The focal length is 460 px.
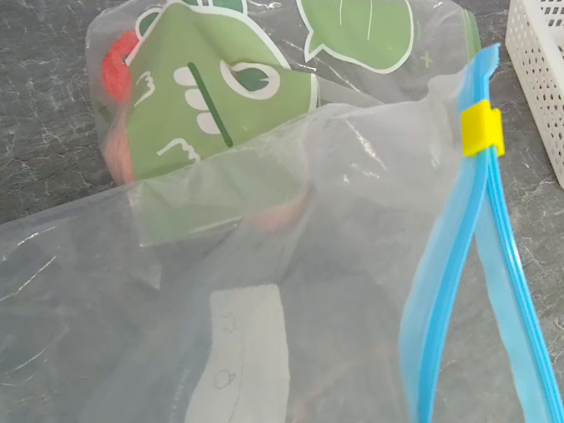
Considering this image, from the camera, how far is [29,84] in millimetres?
458

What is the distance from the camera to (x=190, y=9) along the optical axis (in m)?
0.367

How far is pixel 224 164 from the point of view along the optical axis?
0.361 m

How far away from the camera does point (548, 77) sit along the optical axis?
1.194 ft

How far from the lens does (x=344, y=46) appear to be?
1.210 feet

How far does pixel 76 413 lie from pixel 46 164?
7.11 inches

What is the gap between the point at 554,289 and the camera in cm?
35.9

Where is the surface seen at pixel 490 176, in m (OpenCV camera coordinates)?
(0.053, -0.008, 0.107)

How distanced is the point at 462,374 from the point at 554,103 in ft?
0.774

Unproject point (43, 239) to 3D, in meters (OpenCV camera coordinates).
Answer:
(-0.162, 0.018, 0.394)

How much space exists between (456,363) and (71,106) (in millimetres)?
375

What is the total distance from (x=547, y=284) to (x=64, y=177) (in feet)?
1.334

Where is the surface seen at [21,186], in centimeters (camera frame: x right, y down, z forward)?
(-18.7, -1.9, 41.9)

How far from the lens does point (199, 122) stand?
336 mm

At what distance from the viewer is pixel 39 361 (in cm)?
36.3

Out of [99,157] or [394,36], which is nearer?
[394,36]

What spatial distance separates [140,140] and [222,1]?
12.5 cm

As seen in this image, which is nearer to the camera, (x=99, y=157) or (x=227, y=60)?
(x=227, y=60)

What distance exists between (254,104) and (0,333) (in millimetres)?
219

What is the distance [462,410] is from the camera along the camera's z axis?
1.076 feet
